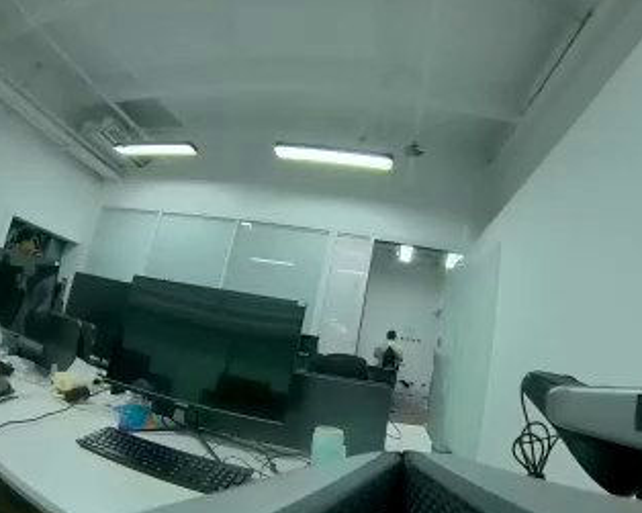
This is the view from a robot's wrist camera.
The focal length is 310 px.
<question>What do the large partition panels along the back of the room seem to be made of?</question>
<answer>Frosted glass</answer>
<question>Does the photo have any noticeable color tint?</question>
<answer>Yes, the whole image has a greenish tint.</answer>
<question>How far from the camera would you say pixel (622, 266) is? No need to be exact.</question>
<answer>about 39 inches</answer>
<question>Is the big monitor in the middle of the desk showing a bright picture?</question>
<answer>No, its screen is dark.</answer>
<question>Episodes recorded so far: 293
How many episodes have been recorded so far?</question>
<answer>293 episodes</answer>
